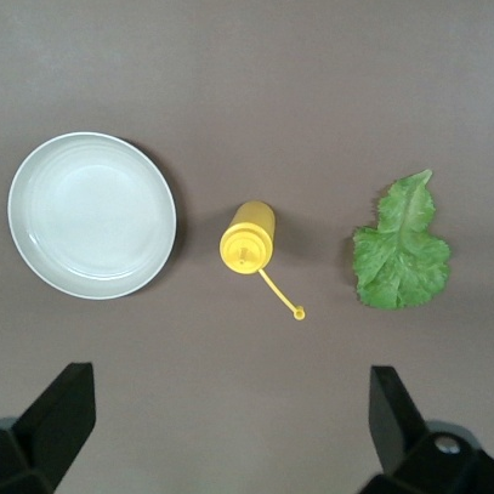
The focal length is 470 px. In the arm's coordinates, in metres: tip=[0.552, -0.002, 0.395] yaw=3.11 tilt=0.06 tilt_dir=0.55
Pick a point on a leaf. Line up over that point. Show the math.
Leaf: pixel (401, 267)
Spot straight below the gripper: (271, 210)
Gap right in the image ~ 0.148 m
Gap up in the image ~ -0.068 m
Image right, in the arm's axes = (cos(yaw), sin(yaw)) = (cos(3.11), sin(3.11)) = (-1.000, 0.032)
Image up, in the arm's axes = (-sin(yaw), cos(yaw)) = (-0.032, -1.000)
Move = gap right * image right + gap up * image up = 0.148 * (-1.000, 0.032) + (-0.068) * (-0.032, -1.000) = (-0.146, 0.073) m
Target = tip + move = (0.552, -0.002) + (-0.146, 0.073) = (0.406, 0.071) m
Distance to move = sqrt((-0.146)**2 + 0.073**2) = 0.163 m
Lined up already (within 0.02 m)? 0.163 >= 0.02, so no
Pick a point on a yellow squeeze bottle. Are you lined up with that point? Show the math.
Yellow squeeze bottle: pixel (247, 240)
Spot straight below the gripper: (271, 210)
Gap right in the image ~ -0.018 m
Gap up in the image ~ -0.008 m
Image right, in the arm's axes = (cos(yaw), sin(yaw)) = (cos(3.11), sin(3.11)) = (-1.000, 0.032)
Image up, in the arm's axes = (-sin(yaw), cos(yaw)) = (-0.032, -1.000)
Move = gap right * image right + gap up * image up = -0.018 * (-1.000, 0.032) + (-0.008) * (-0.032, -1.000) = (0.018, 0.007) m
Target = tip + move = (0.552, -0.002) + (0.018, 0.007) = (0.570, 0.005) m
Distance to move = sqrt(0.018**2 + 0.007**2) = 0.019 m
Lined up (within 0.02 m)? 0.019 < 0.02, so yes
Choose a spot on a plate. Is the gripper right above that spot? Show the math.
Plate: pixel (90, 200)
Spot straight below the gripper: (271, 210)
Gap right in the image ~ -0.217 m
Gap up in the image ~ 0.008 m
Image right, in the arm's axes = (cos(yaw), sin(yaw)) = (cos(3.11), sin(3.11)) = (-1.000, 0.032)
Image up, in the arm's axes = (-sin(yaw), cos(yaw)) = (-0.032, -1.000)
Move = gap right * image right + gap up * image up = -0.217 * (-1.000, 0.032) + 0.008 * (-0.032, -1.000) = (0.217, -0.015) m
Target = tip + move = (0.552, -0.002) + (0.217, -0.015) = (0.769, -0.017) m
Distance to move = sqrt(0.217**2 + (-0.015)**2) = 0.218 m
Lined up (within 0.02 m)? 0.218 >= 0.02, so no
